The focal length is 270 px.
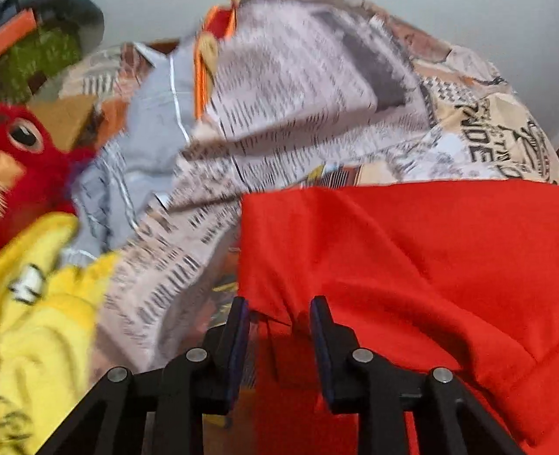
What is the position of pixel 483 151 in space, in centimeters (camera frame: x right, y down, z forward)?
(26.8, -10.3, 26.9)

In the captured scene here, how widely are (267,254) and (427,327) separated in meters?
0.11

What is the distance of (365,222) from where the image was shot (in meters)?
0.18

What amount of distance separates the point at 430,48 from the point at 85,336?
61.7 centimetres

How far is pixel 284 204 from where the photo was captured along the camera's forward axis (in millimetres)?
196

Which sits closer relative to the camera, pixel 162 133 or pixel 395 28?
pixel 162 133

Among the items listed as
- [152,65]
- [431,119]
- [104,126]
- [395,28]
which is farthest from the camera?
[152,65]

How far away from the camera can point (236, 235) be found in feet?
0.74

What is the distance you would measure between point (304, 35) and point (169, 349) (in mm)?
322

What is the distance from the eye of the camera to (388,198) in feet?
0.65

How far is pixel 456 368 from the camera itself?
12.0 cm

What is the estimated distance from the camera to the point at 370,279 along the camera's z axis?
0.17m

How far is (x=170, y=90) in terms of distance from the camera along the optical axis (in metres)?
0.23

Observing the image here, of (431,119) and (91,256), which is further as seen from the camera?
(431,119)

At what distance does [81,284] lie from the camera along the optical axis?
0.534ft

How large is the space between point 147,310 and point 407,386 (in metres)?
0.17

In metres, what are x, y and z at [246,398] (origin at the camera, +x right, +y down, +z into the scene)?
(-0.022, 0.113, 0.152)

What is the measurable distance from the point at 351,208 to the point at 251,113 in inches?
4.85

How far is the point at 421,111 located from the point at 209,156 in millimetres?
271

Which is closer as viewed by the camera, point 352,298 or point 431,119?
point 352,298

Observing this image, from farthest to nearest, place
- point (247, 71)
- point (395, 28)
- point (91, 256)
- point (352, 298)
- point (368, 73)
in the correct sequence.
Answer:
point (395, 28)
point (368, 73)
point (247, 71)
point (91, 256)
point (352, 298)

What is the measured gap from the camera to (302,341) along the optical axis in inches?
6.12

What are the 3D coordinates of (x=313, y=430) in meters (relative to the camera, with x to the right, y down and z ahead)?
(0.020, 0.120, 0.126)
